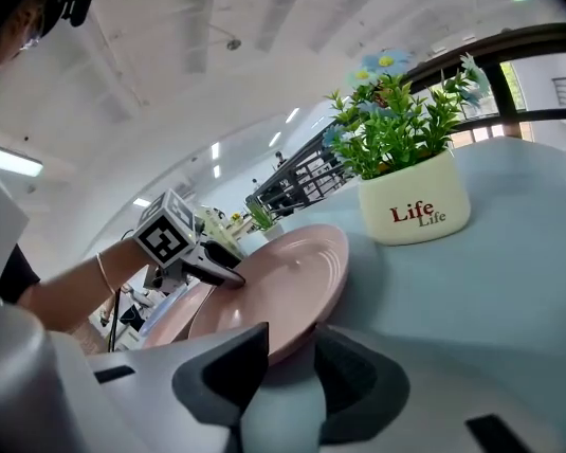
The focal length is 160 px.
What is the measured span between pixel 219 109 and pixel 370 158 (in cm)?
333.4

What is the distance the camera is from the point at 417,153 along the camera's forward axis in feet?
0.375

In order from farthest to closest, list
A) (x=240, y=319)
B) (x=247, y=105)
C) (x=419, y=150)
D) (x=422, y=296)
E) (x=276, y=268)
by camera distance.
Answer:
1. (x=247, y=105)
2. (x=276, y=268)
3. (x=240, y=319)
4. (x=419, y=150)
5. (x=422, y=296)

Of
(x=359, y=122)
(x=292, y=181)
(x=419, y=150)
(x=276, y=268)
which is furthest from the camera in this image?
(x=292, y=181)

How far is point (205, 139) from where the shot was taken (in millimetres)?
2459

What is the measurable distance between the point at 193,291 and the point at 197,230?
0.805ft

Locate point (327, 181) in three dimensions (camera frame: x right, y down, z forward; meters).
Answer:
(1.036, -1.078, 3.665)

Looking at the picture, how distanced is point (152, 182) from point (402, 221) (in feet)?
10.332

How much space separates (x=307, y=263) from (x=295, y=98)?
4.034 metres

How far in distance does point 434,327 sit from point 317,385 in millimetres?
93

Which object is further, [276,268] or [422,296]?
[276,268]

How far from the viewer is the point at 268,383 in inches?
4.01

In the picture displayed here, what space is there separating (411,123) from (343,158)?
8.7 cm

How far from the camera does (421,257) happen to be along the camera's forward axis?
4.72 inches

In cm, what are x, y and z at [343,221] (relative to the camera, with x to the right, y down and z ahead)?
(11.4, -1.0, 29.2)

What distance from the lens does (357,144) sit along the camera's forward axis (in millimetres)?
152

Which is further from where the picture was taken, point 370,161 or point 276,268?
point 276,268

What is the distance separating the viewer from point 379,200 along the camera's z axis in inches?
5.94

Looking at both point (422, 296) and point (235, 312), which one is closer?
point (422, 296)

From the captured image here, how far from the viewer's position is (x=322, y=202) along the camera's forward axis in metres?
0.498

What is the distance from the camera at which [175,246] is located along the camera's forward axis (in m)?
0.192

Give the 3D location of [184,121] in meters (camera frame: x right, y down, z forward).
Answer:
(-1.651, -1.798, 2.267)

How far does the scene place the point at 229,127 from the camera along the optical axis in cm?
259.9
